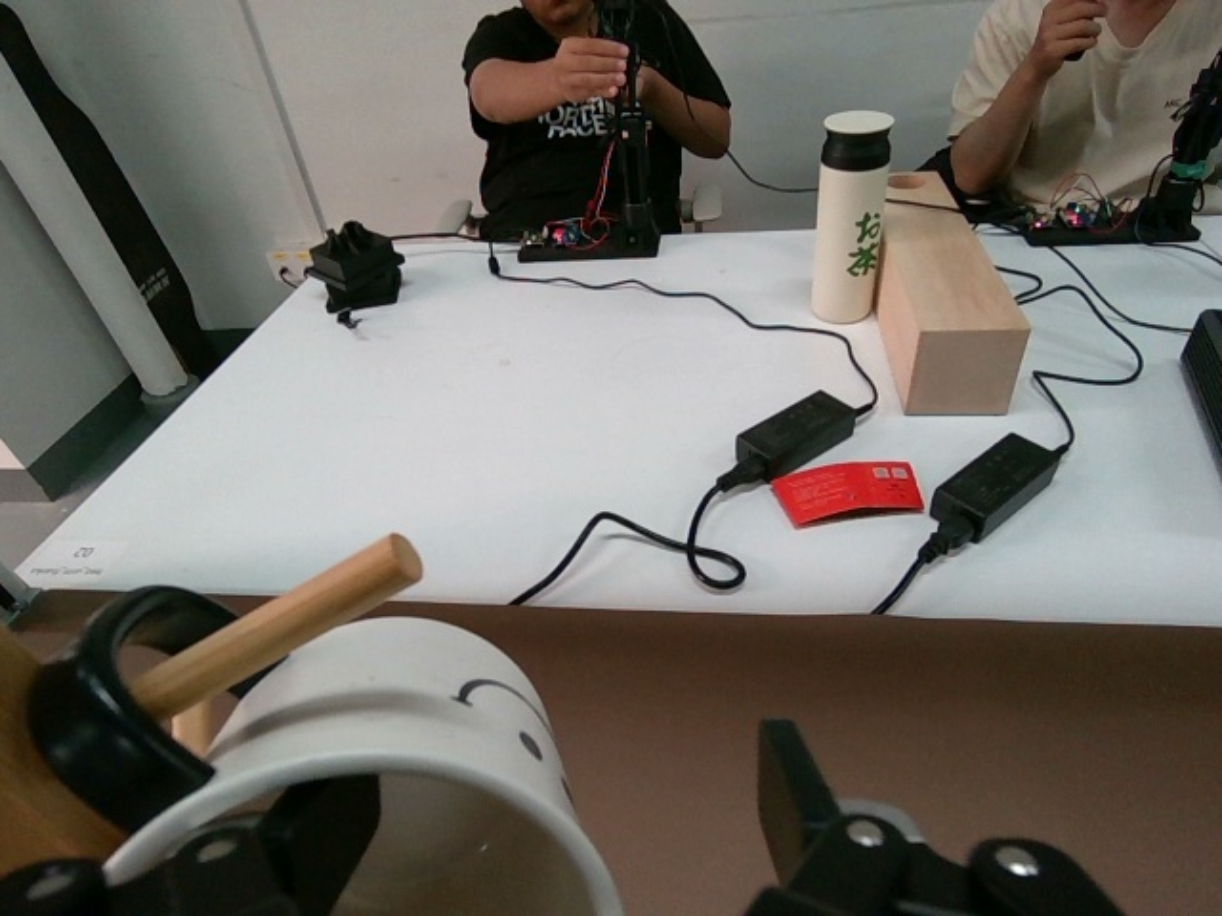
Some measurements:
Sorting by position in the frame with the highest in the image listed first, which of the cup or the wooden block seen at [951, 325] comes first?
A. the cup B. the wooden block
A
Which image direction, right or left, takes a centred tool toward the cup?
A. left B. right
B
